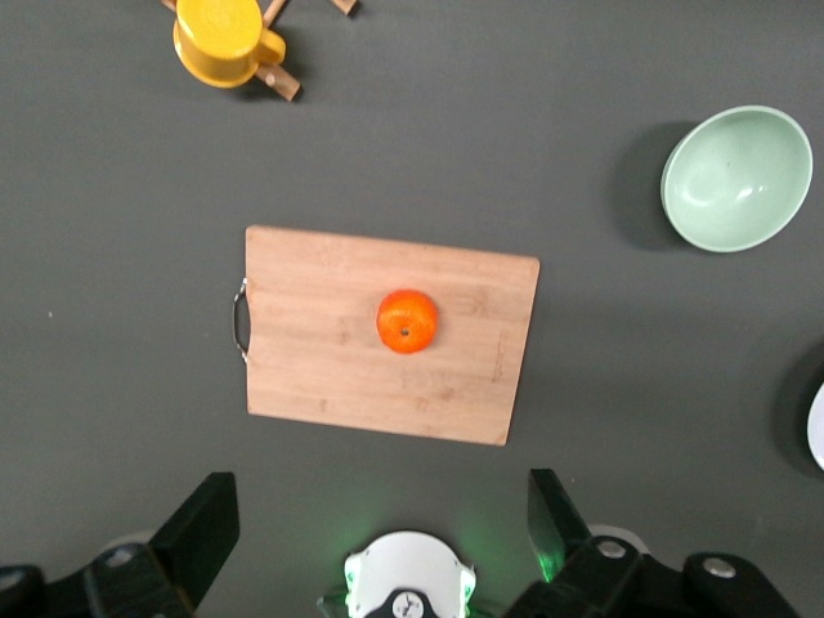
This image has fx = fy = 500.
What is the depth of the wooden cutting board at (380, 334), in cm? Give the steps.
Actual span ≈ 32.5 cm
Opposite edges: (250, 319), (522, 352)
Span in pixels = sqrt((522 - 250)^2 + (352 - 319)^2) = 274 px
Distance = focal length * actual span / span in pixels = 500 * 32.5 / 274 = 59.3 cm
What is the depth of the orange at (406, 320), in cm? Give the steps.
Actual span ≈ 6.8 cm
Opposite edges: (406, 290), (406, 353)
Span in pixels = 353 - 290 = 63 px
Distance = focal length * actual span / span in pixels = 500 * 6.8 / 63 = 54.0 cm
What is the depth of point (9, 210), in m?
0.579
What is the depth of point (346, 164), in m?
0.542
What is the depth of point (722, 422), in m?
0.610
